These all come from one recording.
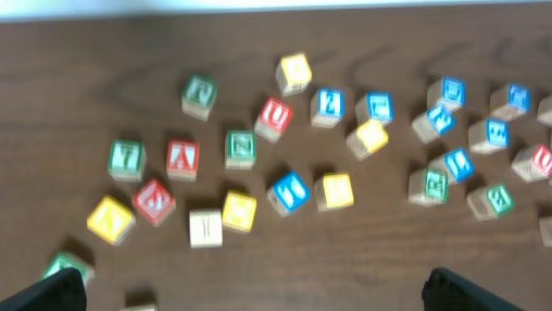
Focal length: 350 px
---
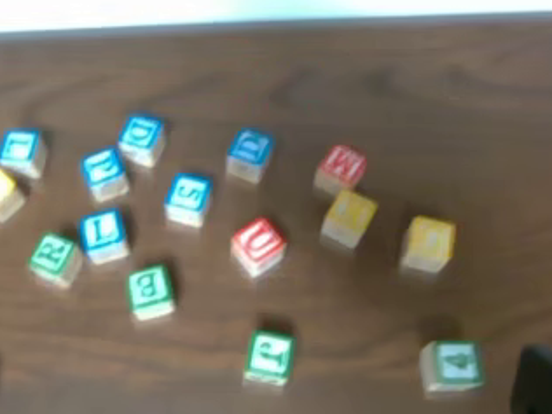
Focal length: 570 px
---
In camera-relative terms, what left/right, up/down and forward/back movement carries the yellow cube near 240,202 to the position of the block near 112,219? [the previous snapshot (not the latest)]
5 inches to the left / 0 inches down / 1 inch back

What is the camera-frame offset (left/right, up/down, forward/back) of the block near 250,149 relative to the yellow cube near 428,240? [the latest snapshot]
5 inches to the left / 3 inches up / 2 inches forward

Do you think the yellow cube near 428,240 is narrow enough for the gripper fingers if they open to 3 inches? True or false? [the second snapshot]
True

